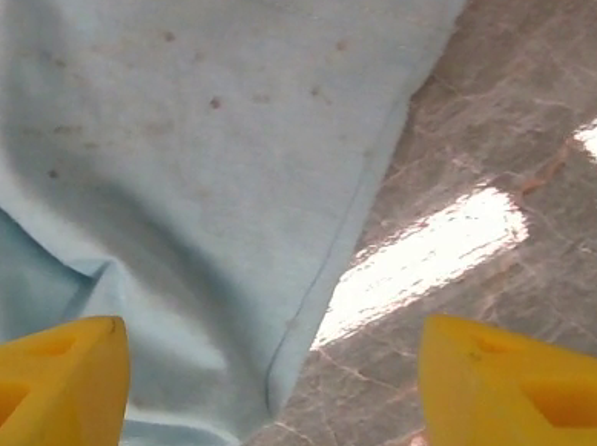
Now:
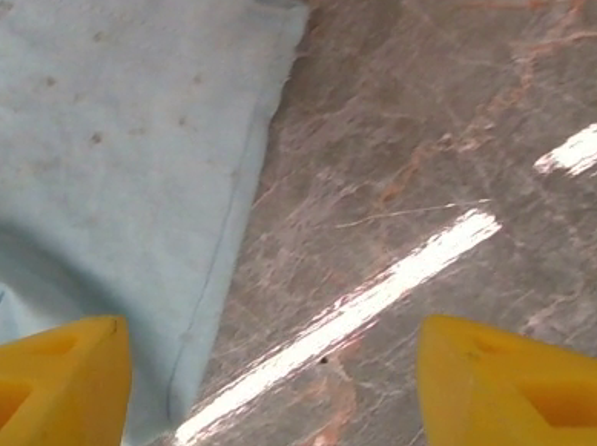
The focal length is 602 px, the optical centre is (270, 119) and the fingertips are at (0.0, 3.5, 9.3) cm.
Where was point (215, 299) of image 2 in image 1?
[327, 286]
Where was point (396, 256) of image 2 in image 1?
[527, 255]
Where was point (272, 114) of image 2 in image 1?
[414, 91]
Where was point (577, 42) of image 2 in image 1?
out of view
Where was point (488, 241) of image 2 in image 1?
out of view
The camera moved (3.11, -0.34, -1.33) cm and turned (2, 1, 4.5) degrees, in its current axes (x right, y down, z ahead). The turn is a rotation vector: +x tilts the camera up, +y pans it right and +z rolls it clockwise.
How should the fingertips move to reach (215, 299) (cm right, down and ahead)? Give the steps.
Match in image 1: (327, 286)
Lens distortion: small
Without the rotation = (327, 286) rotated by (-2, -1, -4.5) degrees = (331, 304)
Shift in x = 331 − 215 = 116 px
Pixels from centre = 331 − 270 = 61 px
Depth = (focal length × move right − pixels from centre × move ahead) ÷ shift = (602 × 3.11 − 61 × (-1.33)) ÷ 116 = (1872.22 − (-81.13)) ÷ 116 = 1953.35 ÷ 116 = 16.8 cm
Right of the camera = (x − centre x) × depth ÷ focal length = (215 − 270) × 16.8 ÷ 602 = -1.5 cm
Down from the camera = (y − centre y) × depth ÷ focal length = (299 − 119) × 16.8 ÷ 602 = 5.0 cm
From the fingertips = (right, down, depth) − fingertips = (-1.5, 5.0, 16.8) − (0.0, 3.5, 9.3) = (-1.5, 1.5, 7.5) cm
Between the fingers? no
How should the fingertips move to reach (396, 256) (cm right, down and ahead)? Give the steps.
Match in image 1: (527, 255)
Lens distortion: small
Without the rotation = (527, 255) rotated by (-2, -1, -4.5) degrees = (527, 256)
Shift in x = 527 − 396 = 131 px
Pixels from centre = 527 − 270 = 257 px
Depth = (focal length × move right − pixels from centre × move ahead) ÷ shift = (602 × 3.11 − 257 × (-1.33)) ÷ 131 = (1872.22 − (-341.81)) ÷ 131 = 2214.03 ÷ 131 = 16.9 cm
Right of the camera = (x − centre x) × depth ÷ focal length = (396 − 270) × 16.9 ÷ 602 = 3.5 cm
Down from the camera = (y − centre y) × depth ÷ focal length = (256 − 119) × 16.9 ÷ 602 = 3.8 cm
From the fingertips = (right, down, depth) − fingertips = (3.5, 3.8, 16.9) − (0.0, 3.5, 9.3) = (3.5, 0.3, 7.6) cm
Between the fingers? no
